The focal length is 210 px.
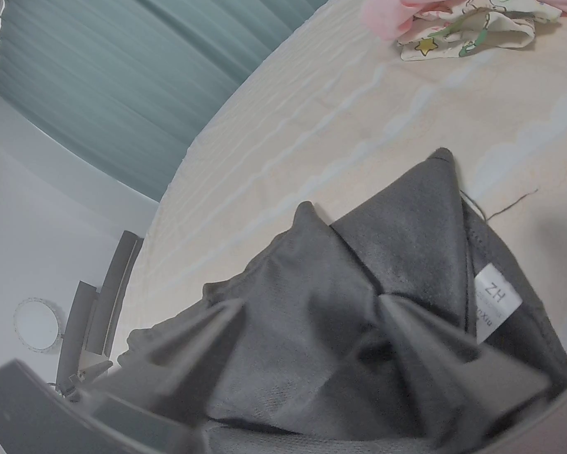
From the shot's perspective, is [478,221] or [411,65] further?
[411,65]

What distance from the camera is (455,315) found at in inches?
2.55

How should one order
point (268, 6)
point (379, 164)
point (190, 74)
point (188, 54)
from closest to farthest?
1. point (379, 164)
2. point (268, 6)
3. point (188, 54)
4. point (190, 74)

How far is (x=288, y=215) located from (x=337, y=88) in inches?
6.39

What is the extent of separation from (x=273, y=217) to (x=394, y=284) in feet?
0.429

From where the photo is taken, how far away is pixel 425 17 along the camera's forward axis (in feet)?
0.312

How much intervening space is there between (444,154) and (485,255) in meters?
0.053

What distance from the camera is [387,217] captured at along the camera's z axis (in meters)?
0.102

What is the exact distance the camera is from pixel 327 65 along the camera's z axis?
0.261 meters

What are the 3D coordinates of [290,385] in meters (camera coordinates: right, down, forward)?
(0.002, 0.093, 0.114)

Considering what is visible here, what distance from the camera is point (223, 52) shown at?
1.067 meters

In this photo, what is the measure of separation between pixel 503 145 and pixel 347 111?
0.466 ft

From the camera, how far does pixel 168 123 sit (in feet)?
5.008

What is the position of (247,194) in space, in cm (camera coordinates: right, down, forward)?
(-4.5, -3.9, 26.4)

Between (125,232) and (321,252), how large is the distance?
2.445 m

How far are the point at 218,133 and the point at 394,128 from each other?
2.200 ft

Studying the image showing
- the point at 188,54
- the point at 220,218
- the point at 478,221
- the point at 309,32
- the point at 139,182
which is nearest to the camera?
the point at 478,221

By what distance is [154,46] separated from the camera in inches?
39.26

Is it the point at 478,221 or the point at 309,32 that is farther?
the point at 309,32

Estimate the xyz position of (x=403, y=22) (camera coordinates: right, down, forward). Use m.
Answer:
(0.090, -0.155, 0.102)

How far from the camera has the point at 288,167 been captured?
0.714ft

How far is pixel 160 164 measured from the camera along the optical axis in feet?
6.200

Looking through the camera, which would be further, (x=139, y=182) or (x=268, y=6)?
(x=139, y=182)
